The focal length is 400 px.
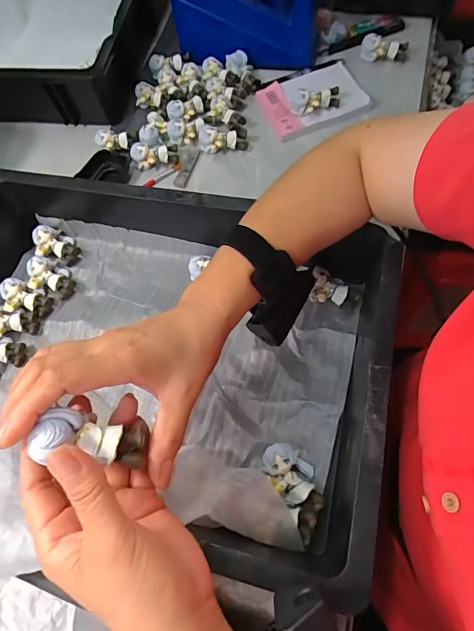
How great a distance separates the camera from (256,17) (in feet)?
1.605

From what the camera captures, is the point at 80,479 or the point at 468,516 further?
the point at 468,516

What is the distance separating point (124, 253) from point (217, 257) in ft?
0.701

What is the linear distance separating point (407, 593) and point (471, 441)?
0.201 meters

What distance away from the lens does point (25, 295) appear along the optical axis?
450mm

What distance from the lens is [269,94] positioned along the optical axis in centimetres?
52.3

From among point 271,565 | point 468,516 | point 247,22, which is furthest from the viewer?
point 247,22

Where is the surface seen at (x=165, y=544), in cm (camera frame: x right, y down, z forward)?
(-3.9, 12.3, 21.7)

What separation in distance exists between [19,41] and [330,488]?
31.11 inches

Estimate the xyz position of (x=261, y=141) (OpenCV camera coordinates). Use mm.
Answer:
(31, -226, 523)

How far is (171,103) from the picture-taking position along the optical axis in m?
0.529

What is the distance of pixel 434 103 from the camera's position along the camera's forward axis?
0.621 meters

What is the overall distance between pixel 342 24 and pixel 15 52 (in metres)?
0.507

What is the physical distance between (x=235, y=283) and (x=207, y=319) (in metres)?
0.037

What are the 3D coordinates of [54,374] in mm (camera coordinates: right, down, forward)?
(-99, 32, 219)

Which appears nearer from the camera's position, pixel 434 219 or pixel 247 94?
pixel 434 219

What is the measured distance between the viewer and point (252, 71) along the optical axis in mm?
534

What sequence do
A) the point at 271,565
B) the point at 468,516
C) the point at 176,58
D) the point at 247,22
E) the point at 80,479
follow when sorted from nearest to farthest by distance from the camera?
the point at 80,479
the point at 468,516
the point at 271,565
the point at 247,22
the point at 176,58

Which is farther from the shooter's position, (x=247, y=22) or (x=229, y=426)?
(x=247, y=22)

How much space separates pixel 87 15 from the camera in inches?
25.34

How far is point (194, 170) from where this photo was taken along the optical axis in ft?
1.700

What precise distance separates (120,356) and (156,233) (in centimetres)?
24.9

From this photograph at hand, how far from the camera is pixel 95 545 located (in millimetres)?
188
